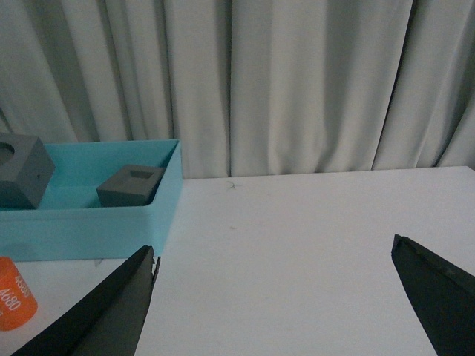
Q: How much lateral travel brings the tool tip in line with the orange cylinder?
A. left 27.1 cm
B. right 27.1 cm
A: A. left 27.1 cm
Q: How far in front of the end effector tip, along its axis, is the orange cylinder?
A. 15.2 cm
B. 29.5 cm
C. 7.8 cm
D. 4.0 cm
A: A. 15.2 cm
Q: you need to point at the orange cylinder - up or down in your camera picture?
A. down
B. up
A: A. down
